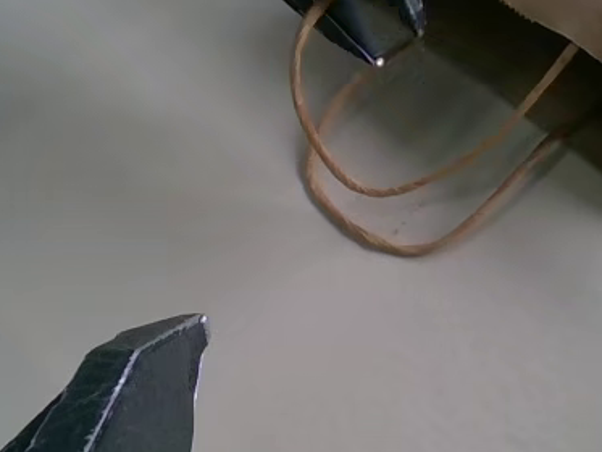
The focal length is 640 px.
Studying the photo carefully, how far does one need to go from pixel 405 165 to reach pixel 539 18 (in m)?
0.070

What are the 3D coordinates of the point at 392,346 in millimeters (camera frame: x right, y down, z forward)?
(30, 39, 205)

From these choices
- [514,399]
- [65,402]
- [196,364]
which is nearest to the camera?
[65,402]

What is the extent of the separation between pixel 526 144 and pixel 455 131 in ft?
0.094

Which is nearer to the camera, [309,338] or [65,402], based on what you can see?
[65,402]

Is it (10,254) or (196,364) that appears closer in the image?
(196,364)

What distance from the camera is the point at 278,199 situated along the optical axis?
23.9 centimetres

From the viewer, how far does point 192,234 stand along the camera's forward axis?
232 millimetres

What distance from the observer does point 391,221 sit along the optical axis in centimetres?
23.2

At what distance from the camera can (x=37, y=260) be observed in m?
0.229

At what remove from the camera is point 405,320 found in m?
0.210

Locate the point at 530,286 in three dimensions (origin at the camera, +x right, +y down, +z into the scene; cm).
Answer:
(8.0, 2.1, 21.5)

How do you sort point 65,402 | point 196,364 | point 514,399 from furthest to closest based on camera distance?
point 514,399 > point 196,364 > point 65,402

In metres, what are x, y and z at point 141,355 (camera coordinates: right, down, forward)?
(-0.019, 0.016, 0.079)

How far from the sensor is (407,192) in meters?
0.238

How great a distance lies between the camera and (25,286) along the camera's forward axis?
0.732ft

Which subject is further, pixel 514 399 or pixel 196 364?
pixel 514 399

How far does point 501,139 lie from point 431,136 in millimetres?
28

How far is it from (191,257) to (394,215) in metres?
0.074

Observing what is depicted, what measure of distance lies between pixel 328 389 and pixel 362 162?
0.299 ft

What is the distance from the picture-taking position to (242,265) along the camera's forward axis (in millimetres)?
224

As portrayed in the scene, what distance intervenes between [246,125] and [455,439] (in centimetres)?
14.4

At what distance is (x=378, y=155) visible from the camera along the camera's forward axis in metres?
0.248
